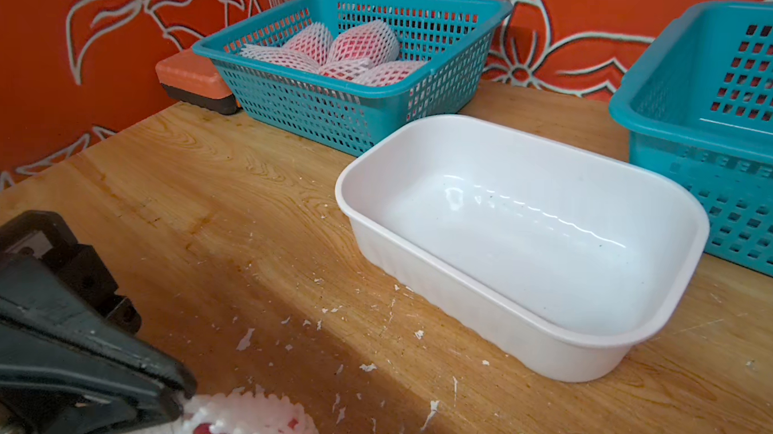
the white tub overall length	10.0 in
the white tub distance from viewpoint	13.3 in
